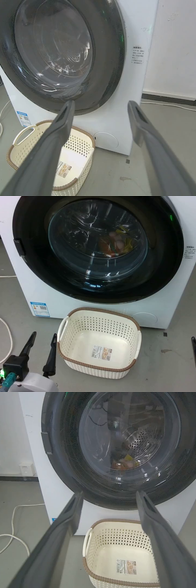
Has the door at column 128, row 440 got more than 21cm of space between it and the camera? Answer: Yep.
Say whether the surface at column 27, row 477 sits closer to the lens than the surface at column 164, row 510 does. Answer: Nope.
Would you say the surface at column 149, row 405 is behind the surface at column 137, row 522, depth-wise, from the camera's view? Answer: Nope.
Depth estimate for the surface at column 148, row 426, please. Roughly is fine. Tell me briefly. Answer: About 39cm from the camera.
Guess how far the surface at column 106, row 542 is from the lens. Roughly is fine. Tell me briefly. Answer: The depth is 62cm.
Estimate the camera's range to the surface at column 2, row 469. Roughly is fine. Tell me briefly. Answer: Estimated at 113cm.
